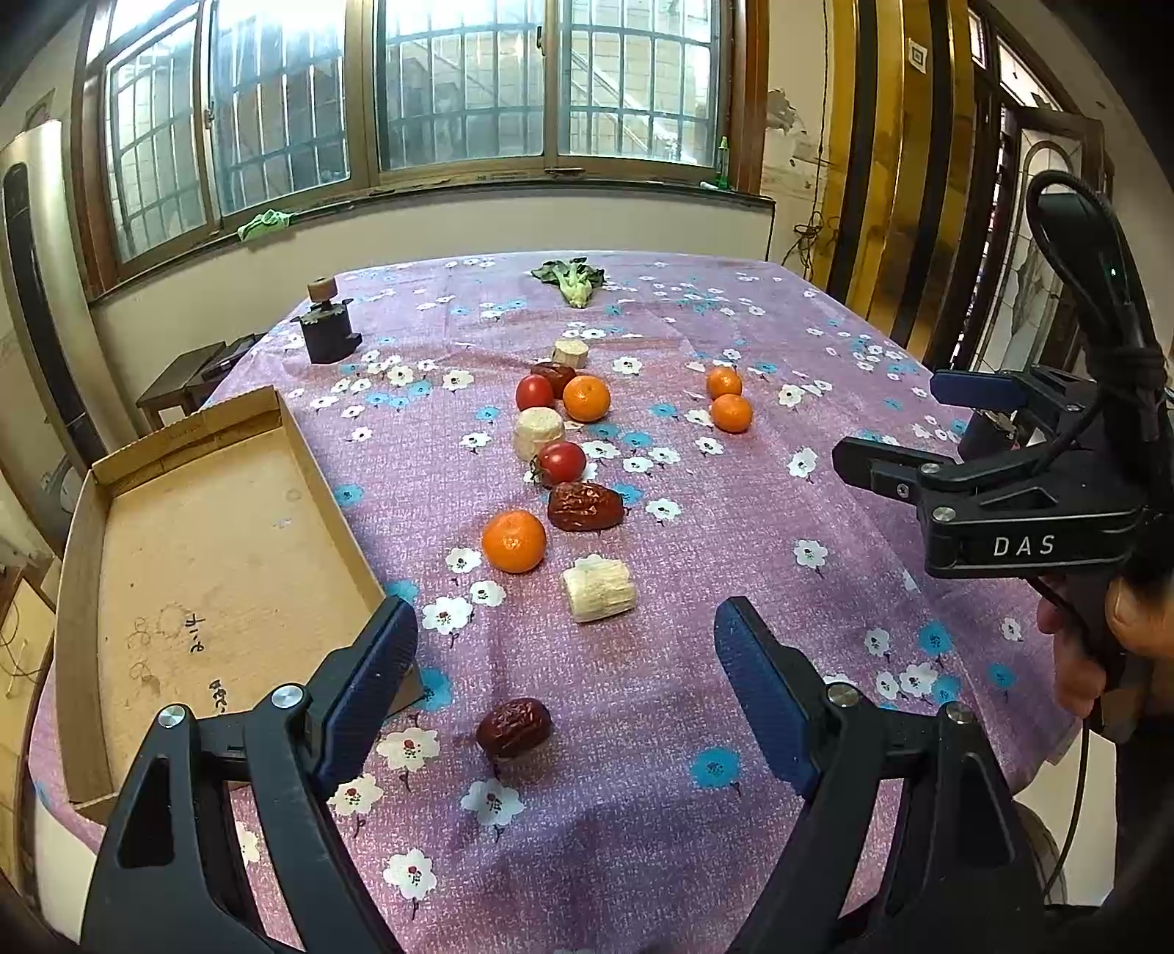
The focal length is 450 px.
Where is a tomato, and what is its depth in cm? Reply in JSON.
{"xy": [560, 461], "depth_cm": 27.9}
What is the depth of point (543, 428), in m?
0.295
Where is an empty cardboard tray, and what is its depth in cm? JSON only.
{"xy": [197, 557], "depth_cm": 22.1}
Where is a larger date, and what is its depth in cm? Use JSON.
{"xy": [582, 505], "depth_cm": 25.6}
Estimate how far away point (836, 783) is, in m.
0.051
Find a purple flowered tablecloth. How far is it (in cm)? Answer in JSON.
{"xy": [660, 843], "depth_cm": 13.1}
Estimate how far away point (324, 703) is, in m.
0.072
